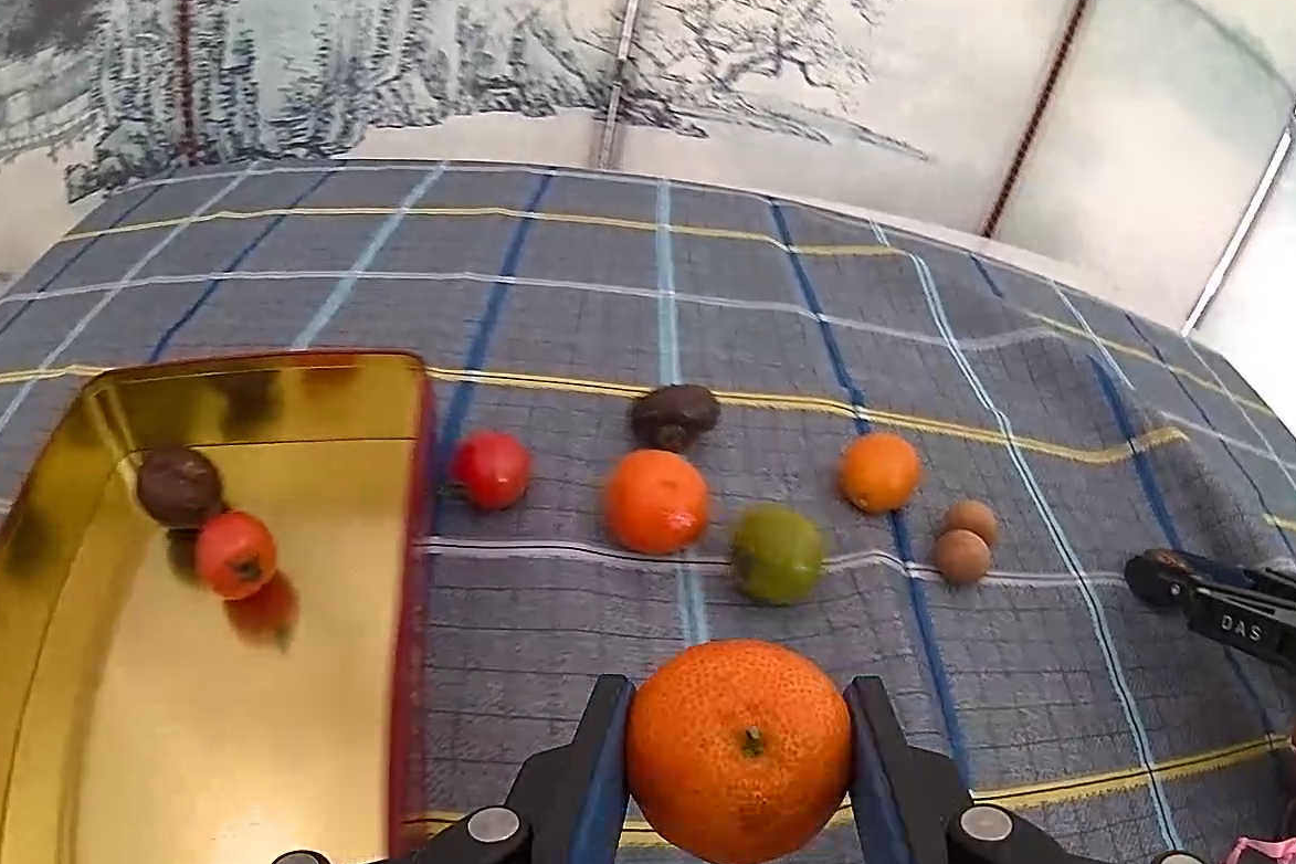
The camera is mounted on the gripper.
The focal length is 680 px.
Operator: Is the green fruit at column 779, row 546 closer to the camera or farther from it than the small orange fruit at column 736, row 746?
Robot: Farther.
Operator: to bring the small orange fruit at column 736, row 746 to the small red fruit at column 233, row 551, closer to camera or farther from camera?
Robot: Farther.
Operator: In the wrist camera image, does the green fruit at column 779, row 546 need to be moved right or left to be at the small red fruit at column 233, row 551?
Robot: Left.
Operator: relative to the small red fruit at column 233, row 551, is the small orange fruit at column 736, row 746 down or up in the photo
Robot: Down.
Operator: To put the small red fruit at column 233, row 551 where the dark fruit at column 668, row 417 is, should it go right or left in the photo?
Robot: Right.
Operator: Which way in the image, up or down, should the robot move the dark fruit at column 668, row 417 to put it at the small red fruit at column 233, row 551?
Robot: Down.
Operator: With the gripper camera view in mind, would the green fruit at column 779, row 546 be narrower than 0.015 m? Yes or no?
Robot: No.
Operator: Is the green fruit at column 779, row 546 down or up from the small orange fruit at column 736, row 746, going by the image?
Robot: Up.
